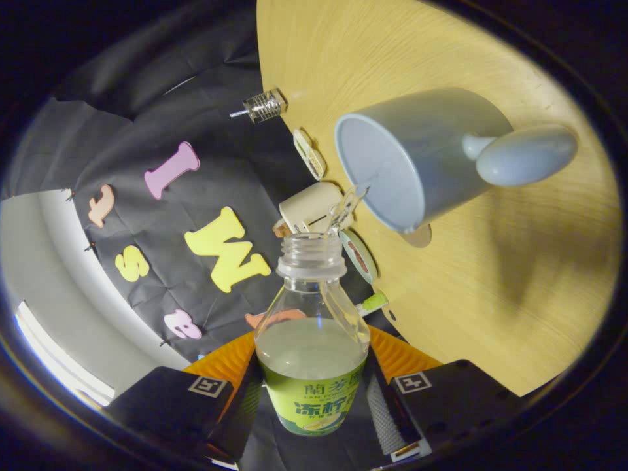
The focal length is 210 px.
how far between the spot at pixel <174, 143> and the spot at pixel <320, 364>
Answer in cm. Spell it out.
Ninety-six centimetres
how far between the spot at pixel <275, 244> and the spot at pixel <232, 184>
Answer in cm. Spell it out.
Thirty-one centimetres
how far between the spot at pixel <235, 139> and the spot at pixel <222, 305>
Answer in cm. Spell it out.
Eighty centimetres
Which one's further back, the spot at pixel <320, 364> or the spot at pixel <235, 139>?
The spot at pixel <235, 139>
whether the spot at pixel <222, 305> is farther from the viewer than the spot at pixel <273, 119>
Yes
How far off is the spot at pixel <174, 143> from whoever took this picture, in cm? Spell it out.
Sixty-five centimetres
